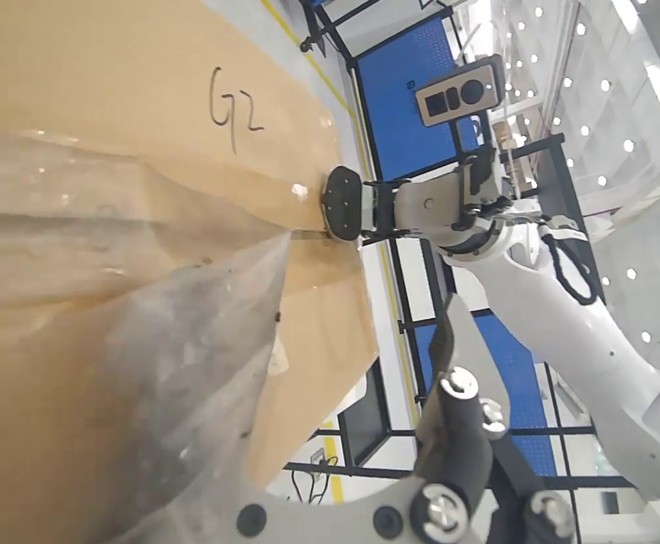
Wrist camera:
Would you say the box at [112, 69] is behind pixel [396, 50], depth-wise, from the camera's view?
No.
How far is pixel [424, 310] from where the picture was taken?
Depth: 299.7 centimetres.
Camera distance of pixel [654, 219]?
Estimated at 376.9 centimetres.
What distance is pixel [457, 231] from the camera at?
Pixel [457, 231] sits about 27.0 centimetres away.
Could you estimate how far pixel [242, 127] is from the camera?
17.7 centimetres or so.
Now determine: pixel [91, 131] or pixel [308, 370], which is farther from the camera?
Pixel [308, 370] is more distant.
